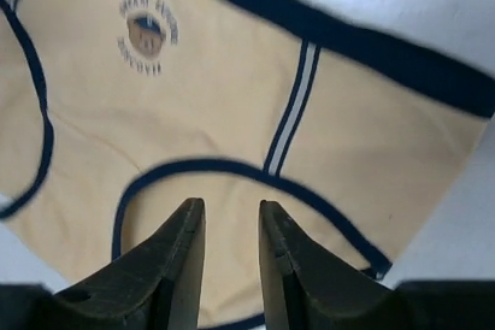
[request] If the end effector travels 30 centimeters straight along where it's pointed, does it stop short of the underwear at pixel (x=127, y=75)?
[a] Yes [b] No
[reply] b
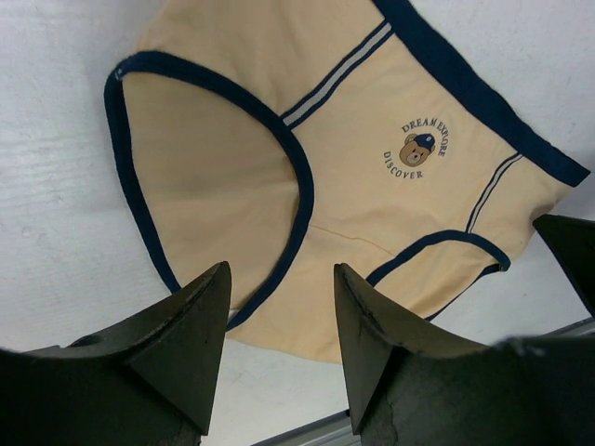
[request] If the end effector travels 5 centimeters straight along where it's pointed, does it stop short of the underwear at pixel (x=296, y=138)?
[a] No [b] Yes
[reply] b
